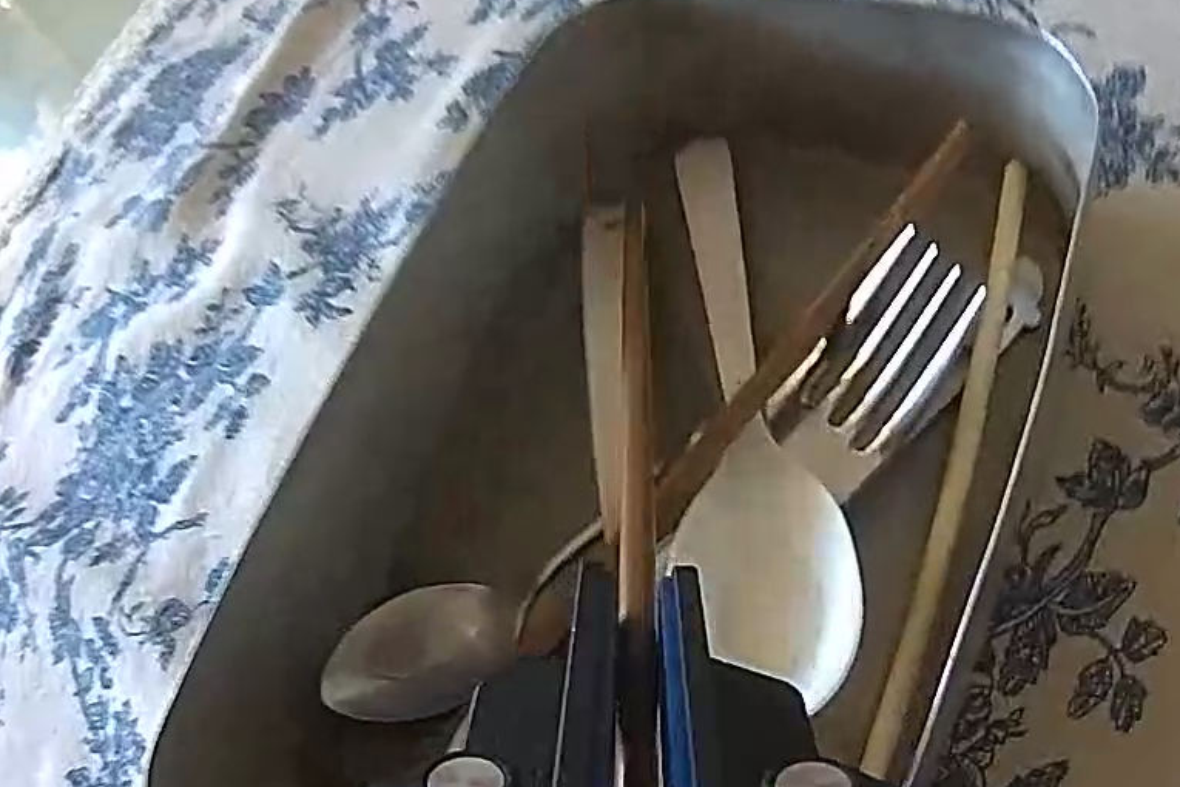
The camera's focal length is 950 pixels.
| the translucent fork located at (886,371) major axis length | 4.7 cm |
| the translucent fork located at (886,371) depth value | 17.4 cm |
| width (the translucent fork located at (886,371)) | 2.5 cm |
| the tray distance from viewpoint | 20.6 cm |
